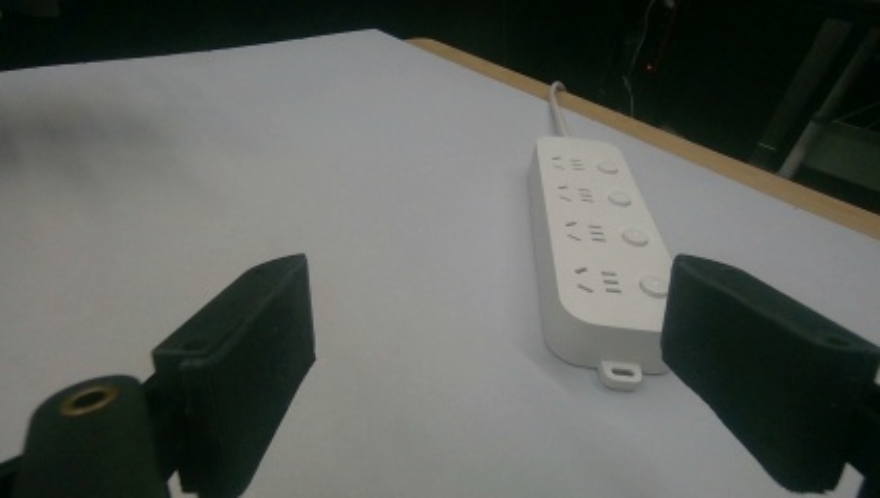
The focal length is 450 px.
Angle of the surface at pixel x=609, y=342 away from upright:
5 degrees
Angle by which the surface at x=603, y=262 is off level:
0 degrees
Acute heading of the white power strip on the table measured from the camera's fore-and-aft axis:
1 degree
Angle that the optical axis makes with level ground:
39 degrees
